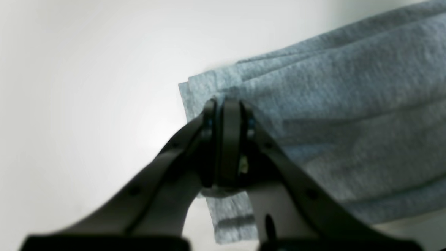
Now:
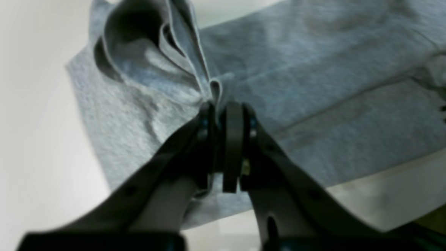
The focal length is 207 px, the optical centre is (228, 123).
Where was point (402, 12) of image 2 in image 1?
out of view
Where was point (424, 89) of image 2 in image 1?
out of view
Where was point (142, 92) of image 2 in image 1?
moved
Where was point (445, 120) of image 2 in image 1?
out of view
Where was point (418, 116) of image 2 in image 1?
out of view
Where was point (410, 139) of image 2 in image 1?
out of view
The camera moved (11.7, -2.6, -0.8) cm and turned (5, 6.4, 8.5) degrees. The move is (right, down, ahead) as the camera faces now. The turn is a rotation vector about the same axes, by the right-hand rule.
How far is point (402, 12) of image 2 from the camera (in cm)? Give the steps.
In image 1: out of view, so can't triangulate
Depth by eye ≈ 15.8 cm
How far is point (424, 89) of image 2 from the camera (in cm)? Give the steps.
In image 1: out of view, so can't triangulate
Depth by eye ≈ 15.7 cm
